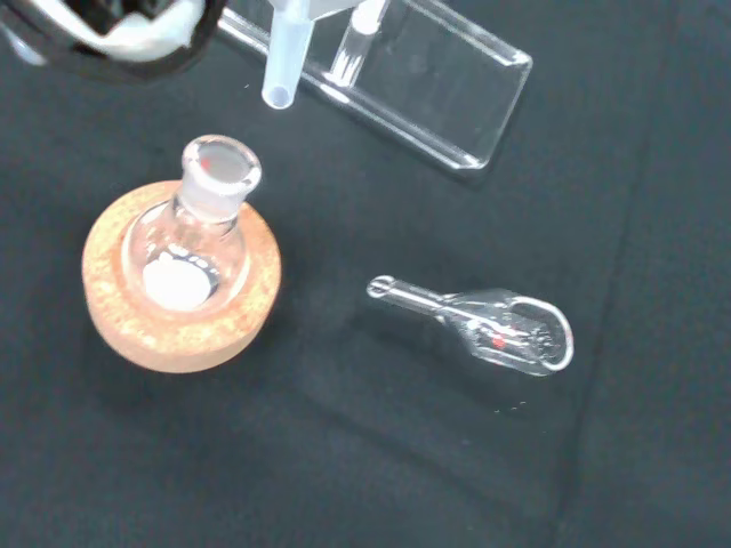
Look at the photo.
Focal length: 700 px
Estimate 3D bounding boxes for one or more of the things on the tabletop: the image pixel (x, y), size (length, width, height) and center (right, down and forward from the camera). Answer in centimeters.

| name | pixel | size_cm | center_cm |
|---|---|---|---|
| clear pear-shaped glass flask | [186, 255] | [4.7, 3.7, 10.0] | [-6.8, -1.0, 27.1] |
| clear pear-shaped glass flask | [531, 336] | [10.5, 3.3, 2.7] | [5.3, 2.3, 34.1] |

